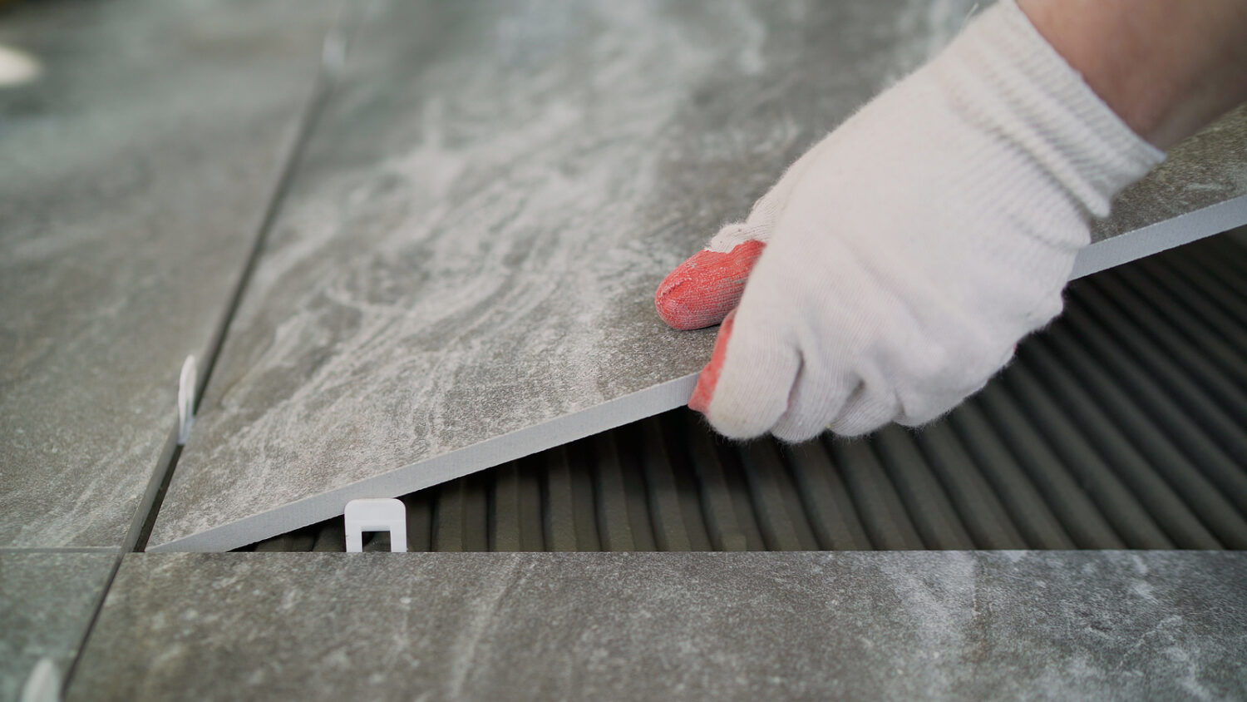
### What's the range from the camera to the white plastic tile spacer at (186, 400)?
0.405 m.

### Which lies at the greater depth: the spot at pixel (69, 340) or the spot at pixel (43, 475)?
That would be the spot at pixel (69, 340).

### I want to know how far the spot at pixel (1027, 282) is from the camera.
Close to 0.308 m.

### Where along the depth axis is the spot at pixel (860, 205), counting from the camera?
0.305 m or so.

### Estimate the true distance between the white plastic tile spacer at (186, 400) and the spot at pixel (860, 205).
Somewhere around 0.247 m.

